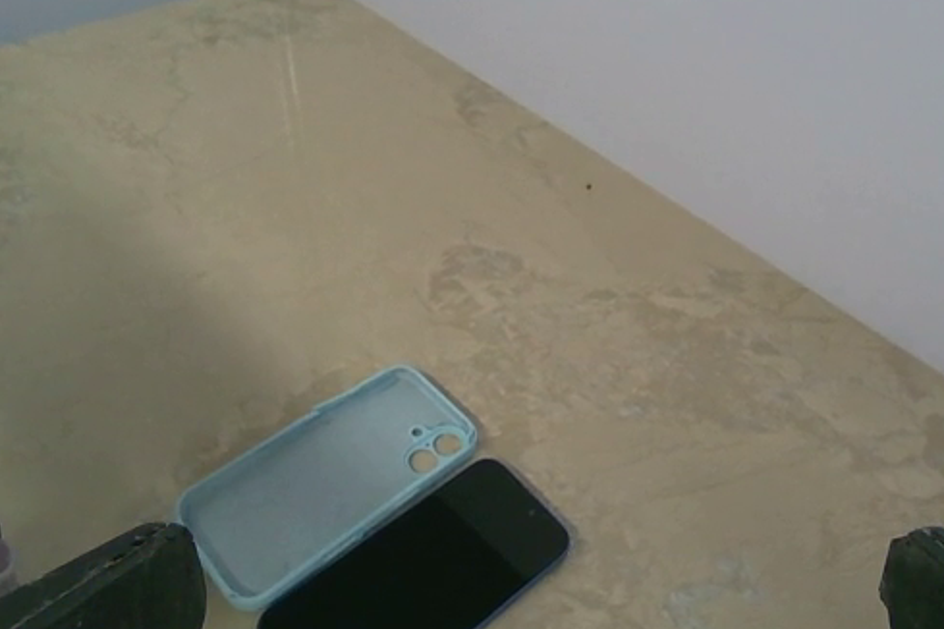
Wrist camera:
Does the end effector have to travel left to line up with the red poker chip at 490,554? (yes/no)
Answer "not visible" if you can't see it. not visible
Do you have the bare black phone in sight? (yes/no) Yes.
